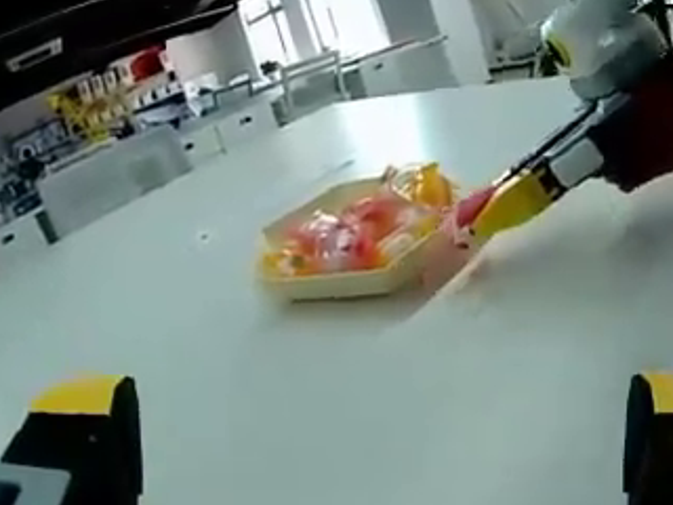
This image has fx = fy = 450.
Let me check the distance from the spot at (308, 28) to the spot at (476, 493). I need it in feet. Number only.
18.3

Camera distance of the spot at (476, 493)? I need it in feet. Number only.
0.6

How far is the spot at (162, 15) from where the picture was taken? I need it in feet. Number only.
17.2

Give me the direct distance from the spot at (512, 257) to the spot at (32, 26). I need it in feet. Number only.
18.1

How far from the camera would you say the spot at (308, 28) is? I need it in feet. Number only.
16.3

